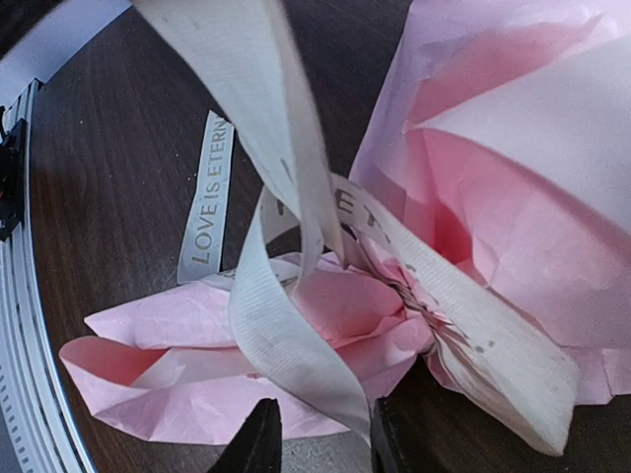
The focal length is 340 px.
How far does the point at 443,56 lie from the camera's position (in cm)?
7.5

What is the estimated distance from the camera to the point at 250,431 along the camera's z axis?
0.235ft

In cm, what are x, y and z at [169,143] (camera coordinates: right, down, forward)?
(-11.9, -7.2, 23.8)

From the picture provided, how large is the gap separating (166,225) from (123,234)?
0.043 metres

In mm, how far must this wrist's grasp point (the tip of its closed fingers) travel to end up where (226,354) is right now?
38

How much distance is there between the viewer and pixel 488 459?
5.10 inches

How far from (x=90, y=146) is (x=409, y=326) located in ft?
1.069

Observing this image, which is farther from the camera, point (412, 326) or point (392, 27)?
point (392, 27)

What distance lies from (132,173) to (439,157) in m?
0.241

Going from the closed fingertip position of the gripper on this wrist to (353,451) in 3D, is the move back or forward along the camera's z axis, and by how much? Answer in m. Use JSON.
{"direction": "forward", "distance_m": 0.055}

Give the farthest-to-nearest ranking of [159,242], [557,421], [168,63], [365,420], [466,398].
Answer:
[168,63] → [159,242] → [466,398] → [365,420] → [557,421]

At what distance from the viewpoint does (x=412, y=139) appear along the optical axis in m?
0.087

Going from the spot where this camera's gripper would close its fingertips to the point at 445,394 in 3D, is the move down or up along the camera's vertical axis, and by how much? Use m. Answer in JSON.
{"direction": "down", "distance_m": 0.025}

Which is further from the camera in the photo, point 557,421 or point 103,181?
point 103,181

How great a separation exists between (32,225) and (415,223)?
1.217 feet

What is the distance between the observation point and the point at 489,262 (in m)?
0.070

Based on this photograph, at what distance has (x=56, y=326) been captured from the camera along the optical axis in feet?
0.703

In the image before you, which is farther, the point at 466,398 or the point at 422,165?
the point at 466,398

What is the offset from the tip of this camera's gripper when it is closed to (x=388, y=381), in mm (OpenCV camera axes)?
(23, -3, 17)

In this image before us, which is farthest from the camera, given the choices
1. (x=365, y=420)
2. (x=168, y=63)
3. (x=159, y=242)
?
(x=168, y=63)

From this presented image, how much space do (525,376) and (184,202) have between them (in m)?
0.214

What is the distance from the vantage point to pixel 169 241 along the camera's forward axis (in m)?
0.209

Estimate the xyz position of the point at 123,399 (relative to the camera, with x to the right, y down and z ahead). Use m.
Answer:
(-0.062, 0.052, 0.084)

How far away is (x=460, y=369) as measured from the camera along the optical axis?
10.1cm

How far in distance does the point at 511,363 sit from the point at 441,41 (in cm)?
8.7

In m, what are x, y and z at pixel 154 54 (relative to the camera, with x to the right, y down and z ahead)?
(-0.176, -0.191, 0.289)

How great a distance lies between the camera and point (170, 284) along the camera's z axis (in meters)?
0.200
